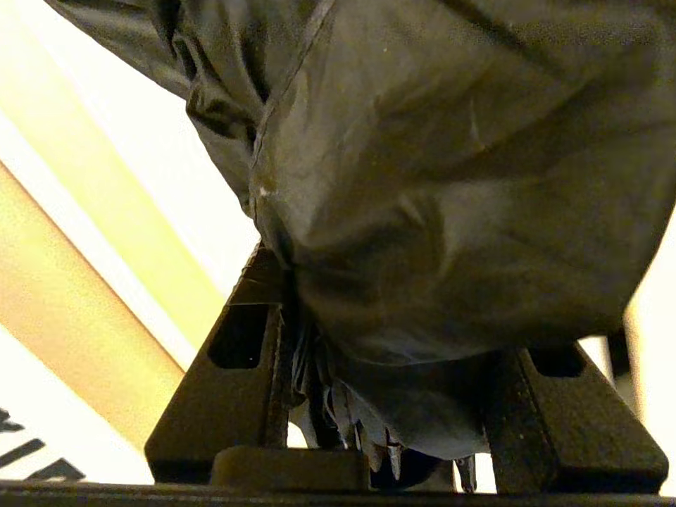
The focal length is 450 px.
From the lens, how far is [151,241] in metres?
0.23

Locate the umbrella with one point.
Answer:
(448, 176)

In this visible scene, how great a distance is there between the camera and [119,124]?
0.22 meters

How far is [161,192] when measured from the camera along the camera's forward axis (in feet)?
0.79

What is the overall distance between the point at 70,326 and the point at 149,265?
0.191 ft

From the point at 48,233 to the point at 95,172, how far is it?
4.3 centimetres

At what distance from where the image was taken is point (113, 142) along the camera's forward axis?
226 mm

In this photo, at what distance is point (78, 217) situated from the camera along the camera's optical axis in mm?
185

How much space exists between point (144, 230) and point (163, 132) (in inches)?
1.95

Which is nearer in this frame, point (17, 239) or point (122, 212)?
point (17, 239)

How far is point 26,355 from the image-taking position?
0.14 meters

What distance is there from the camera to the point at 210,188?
9.48 inches

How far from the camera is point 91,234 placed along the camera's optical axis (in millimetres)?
189

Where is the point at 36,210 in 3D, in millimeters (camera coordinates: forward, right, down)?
(173, -116, -17)

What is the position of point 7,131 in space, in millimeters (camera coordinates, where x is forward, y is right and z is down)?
(168, -124, -46)

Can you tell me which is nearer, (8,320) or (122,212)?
(8,320)

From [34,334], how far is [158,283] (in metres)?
0.07

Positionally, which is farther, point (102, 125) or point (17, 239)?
point (102, 125)
